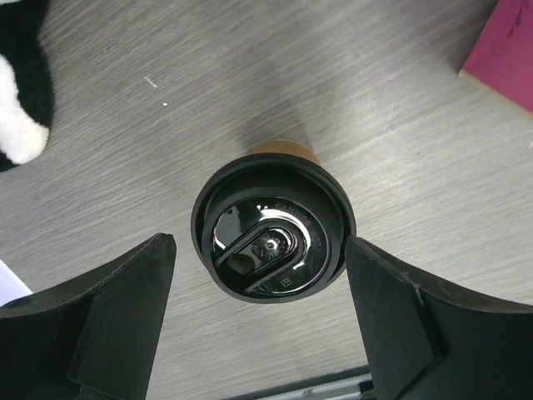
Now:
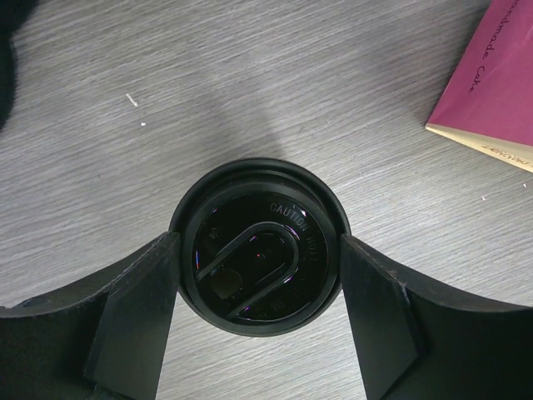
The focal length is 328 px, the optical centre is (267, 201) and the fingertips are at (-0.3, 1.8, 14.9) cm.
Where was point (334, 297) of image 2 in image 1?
[338, 274]
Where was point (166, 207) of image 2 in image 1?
[198, 178]
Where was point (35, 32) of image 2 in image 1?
[54, 27]
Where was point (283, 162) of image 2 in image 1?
[289, 157]
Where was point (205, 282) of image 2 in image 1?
[223, 265]
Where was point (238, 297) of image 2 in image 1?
[253, 276]
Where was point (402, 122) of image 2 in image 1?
[432, 70]
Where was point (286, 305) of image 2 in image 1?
[294, 283]
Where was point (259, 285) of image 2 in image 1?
[270, 267]
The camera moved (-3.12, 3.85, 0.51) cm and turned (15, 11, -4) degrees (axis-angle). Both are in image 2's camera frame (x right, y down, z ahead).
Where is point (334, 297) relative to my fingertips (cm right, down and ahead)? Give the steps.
Same point in image 1: (338, 274)
Lens distortion: small
Without the rotation = (338, 274) rotated by (-15, -11, 4) degrees = (269, 372)
Disparity in y = 372 - 297 = 75 px
Pixels from centre = 372 - 201 = 171 px
Depth = (focal length × move down - pixels from centre × move ahead) / disparity = (328 × 3.85 - 171 × 0.51) / 75 = (1262.8 - 87.21) / 75 = 1175.59 / 75 = 15.7 cm
Right of the camera = (x - centre x) × depth / focal length = (334 - 267) × 15.7 / 328 = 3.2 cm
Down from the camera = (y - centre y) × depth / focal length = (297 - 201) × 15.7 / 328 = 4.6 cm
Offset = (right, down, depth) - fingertips = (3.2, 4.6, 15.7) - (-0.3, 1.8, 14.9) = (3.5, 2.8, 0.8) cm
Between the fingers? no
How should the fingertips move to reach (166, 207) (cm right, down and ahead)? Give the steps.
Same point in image 1: (198, 178)
Lens distortion: small
Without the rotation = (198, 178) rotated by (-15, -11, 4) degrees = (126, 259)
Disparity in y = 259 - 207 = 52 px
Pixels from centre = 259 - 201 = 58 px
Depth = (focal length × move down - pixels from centre × move ahead) / disparity = (328 × 3.85 - 58 × 0.51) / 52 = (1262.8 - 29.58) / 52 = 1233.22 / 52 = 23.7 cm
Right of the camera = (x - centre x) × depth / focal length = (166 - 267) × 23.7 / 328 = -7.3 cm
Down from the camera = (y - centre y) × depth / focal length = (207 - 201) × 23.7 / 328 = 0.4 cm
Offset = (right, down, depth) - fingertips = (-7.3, 0.4, 23.7) - (-0.3, 1.8, 14.9) = (-7.0, -1.4, 8.8) cm
Between the fingers? no
